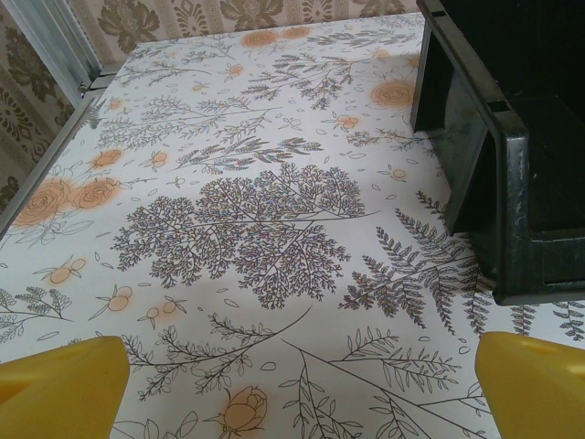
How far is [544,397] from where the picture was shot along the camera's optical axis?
0.07 m

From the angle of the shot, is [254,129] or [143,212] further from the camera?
[254,129]

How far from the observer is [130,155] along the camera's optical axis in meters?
0.28

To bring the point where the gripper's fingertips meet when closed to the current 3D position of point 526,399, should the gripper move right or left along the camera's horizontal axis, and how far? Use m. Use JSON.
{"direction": "right", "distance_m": 0.048}

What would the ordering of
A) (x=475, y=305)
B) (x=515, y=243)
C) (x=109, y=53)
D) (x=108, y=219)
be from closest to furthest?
(x=515, y=243)
(x=475, y=305)
(x=108, y=219)
(x=109, y=53)

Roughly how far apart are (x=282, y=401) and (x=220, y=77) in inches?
11.52

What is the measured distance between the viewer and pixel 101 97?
1.128ft

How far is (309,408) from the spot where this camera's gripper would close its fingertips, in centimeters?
7.0

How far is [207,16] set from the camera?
393 millimetres

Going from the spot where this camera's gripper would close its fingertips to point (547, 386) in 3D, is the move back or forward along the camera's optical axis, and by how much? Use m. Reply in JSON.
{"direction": "back", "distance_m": 0.024}

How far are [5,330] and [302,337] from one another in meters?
0.16

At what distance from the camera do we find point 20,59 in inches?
14.19

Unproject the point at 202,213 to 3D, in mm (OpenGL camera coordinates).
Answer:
(-60, 4, -228)

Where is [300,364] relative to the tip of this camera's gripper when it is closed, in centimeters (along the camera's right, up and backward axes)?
(0.0, -3.1, -6.6)

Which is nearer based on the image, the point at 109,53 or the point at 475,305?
the point at 475,305

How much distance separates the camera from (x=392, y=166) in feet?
0.77

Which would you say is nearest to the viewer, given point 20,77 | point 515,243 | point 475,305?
point 515,243

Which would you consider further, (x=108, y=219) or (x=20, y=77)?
(x=20, y=77)

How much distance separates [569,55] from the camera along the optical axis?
0.767ft

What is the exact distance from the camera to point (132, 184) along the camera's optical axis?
0.25 metres

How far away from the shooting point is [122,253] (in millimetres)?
214

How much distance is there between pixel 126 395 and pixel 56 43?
0.40 metres

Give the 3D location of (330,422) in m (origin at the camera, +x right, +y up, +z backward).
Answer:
(0.014, -0.082, -0.144)

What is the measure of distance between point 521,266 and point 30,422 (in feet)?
0.50

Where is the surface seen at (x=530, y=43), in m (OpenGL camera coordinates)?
(0.153, 0.115, -0.230)

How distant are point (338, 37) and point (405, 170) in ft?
0.67

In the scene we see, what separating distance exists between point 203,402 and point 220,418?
1.1 centimetres
